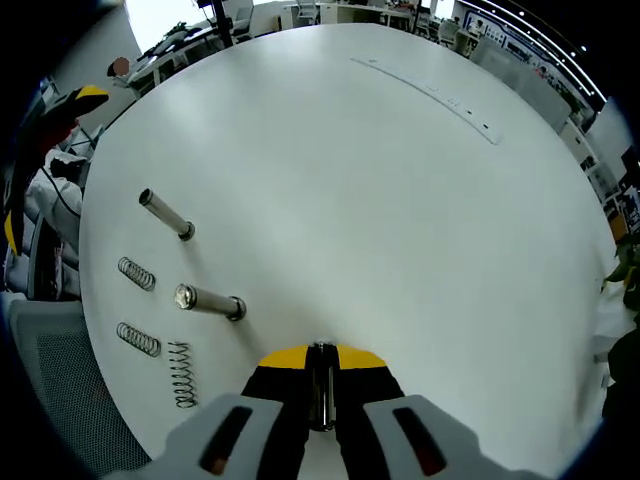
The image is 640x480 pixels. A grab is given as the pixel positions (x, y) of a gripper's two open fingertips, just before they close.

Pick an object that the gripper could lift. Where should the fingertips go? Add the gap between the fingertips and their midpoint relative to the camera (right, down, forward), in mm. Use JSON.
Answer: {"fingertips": [[215, 333], [217, 276]], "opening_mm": 32, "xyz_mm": [-60, 32, 104]}

